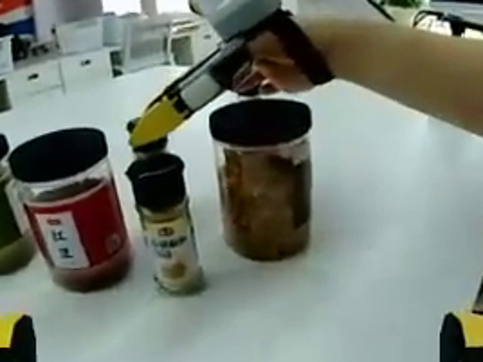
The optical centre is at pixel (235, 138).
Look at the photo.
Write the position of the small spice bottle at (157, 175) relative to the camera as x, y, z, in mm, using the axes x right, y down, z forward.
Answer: [-53, 25, 252]
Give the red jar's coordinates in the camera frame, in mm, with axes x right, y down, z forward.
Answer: [-124, 31, 256]
